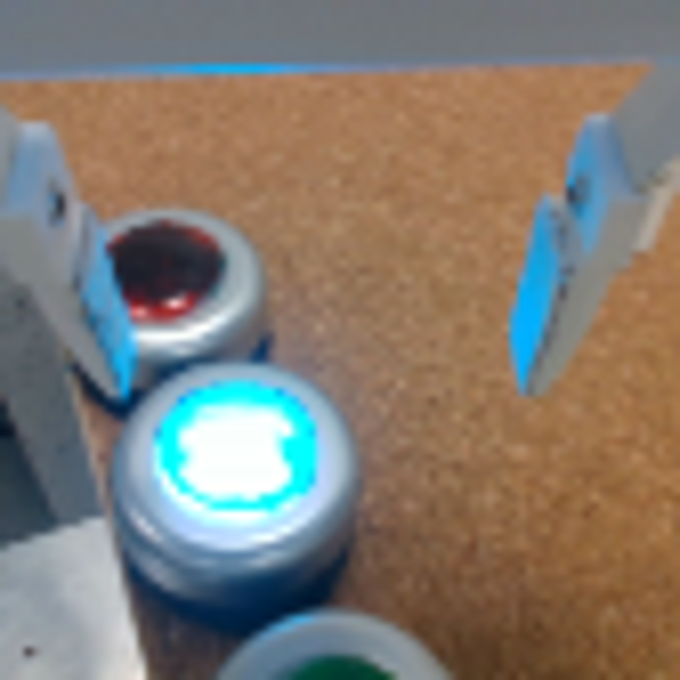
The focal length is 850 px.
d(the blue light at <230, 457>, the spot at <295, 546>): 2.9 cm.
d(the spot at <392, 530>, the spot at <530, 93>): 25.1 cm.
d(the spot at <238, 538>, the spot at <149, 182>): 19.9 cm.
